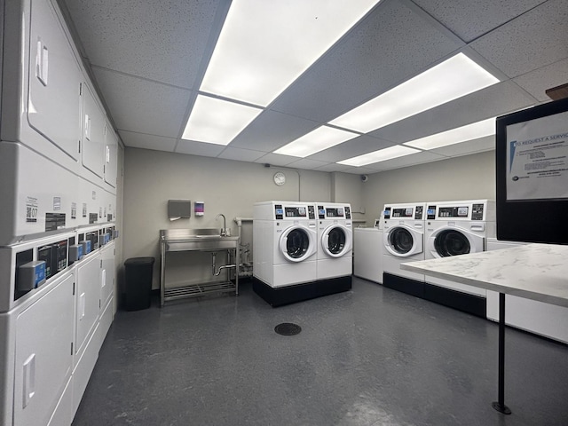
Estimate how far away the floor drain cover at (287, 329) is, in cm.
252.3
